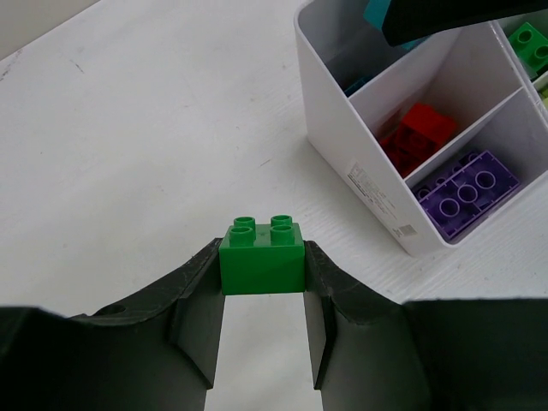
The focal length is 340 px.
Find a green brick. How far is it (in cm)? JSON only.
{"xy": [261, 256], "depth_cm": 12.2}
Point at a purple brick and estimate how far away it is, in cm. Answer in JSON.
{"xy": [467, 188], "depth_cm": 22.8}
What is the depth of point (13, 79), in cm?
35.1
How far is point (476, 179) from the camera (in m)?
0.227
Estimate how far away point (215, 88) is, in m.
0.321
